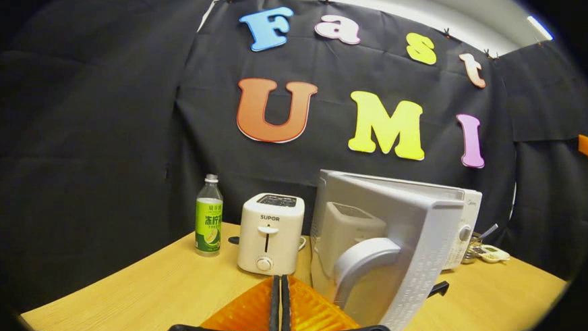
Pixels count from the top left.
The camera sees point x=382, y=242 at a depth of 111 millimeters.
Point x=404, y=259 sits 94 millimeters from the camera.
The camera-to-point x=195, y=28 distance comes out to 735 millimeters.
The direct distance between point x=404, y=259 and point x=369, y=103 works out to 857 millimeters.
